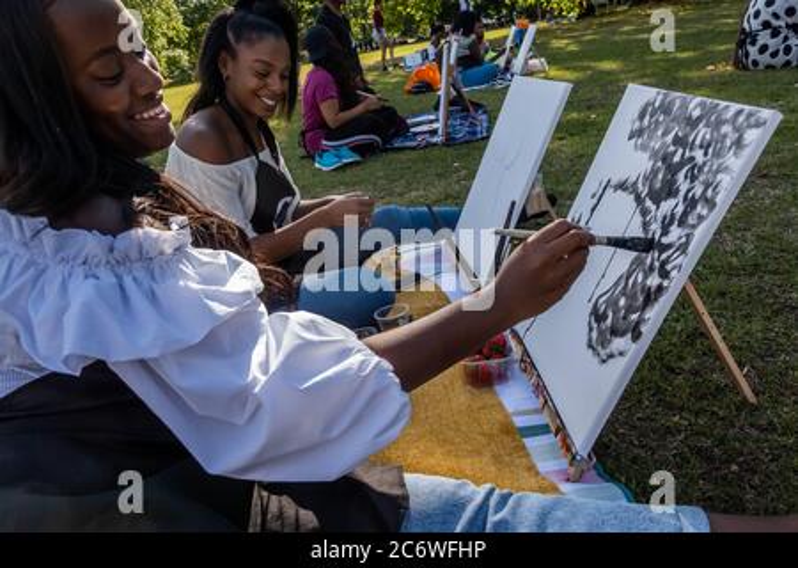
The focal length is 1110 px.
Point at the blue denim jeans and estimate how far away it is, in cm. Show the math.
Location: (531, 513)
Opposite edges: (410, 503), (708, 524)
Span in the image = √((708 - 410)² + (524 - 503)²) = 299 px
Real span ≈ 41.1 cm
Depth = focal length · real span / span in the image = 1110 · 41.1 / 299 = 152.6 cm
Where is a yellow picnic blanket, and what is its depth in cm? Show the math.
Location: (461, 428)
Opposite edges: (398, 295), (506, 489)
Span in the image = √((506 - 398)² + (489 - 295)²) = 222 px
Real span ≈ 41.1 cm
Depth = focal length · real span / span in the image = 1110 · 41.1 / 222 = 205.5 cm
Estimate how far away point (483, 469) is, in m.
1.966
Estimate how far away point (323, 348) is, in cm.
144.6
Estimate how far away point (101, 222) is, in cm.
144.6
